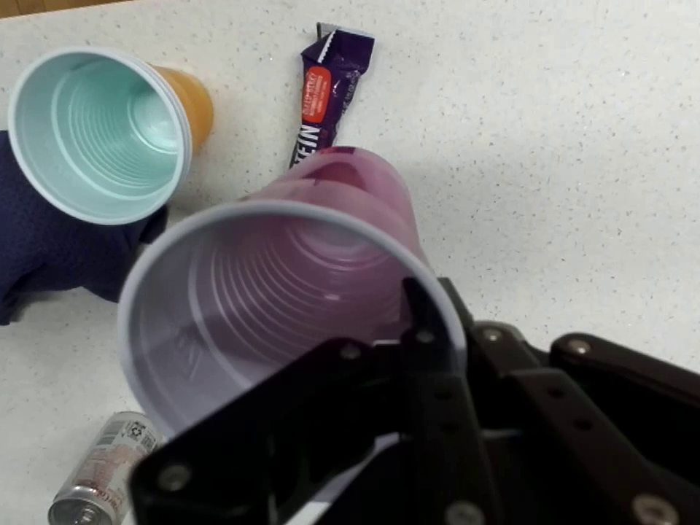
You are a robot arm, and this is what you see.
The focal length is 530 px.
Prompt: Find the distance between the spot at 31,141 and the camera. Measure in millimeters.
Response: I'd estimate 286 mm.

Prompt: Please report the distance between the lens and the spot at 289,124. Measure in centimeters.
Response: It's 39.8 cm away.

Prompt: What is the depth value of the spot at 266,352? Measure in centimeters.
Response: About 18.7 cm.

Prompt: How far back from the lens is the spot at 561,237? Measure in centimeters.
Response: Its depth is about 42.7 cm.

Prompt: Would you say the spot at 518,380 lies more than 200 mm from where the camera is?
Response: nope

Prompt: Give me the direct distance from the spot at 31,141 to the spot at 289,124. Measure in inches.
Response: Around 6.9 in.

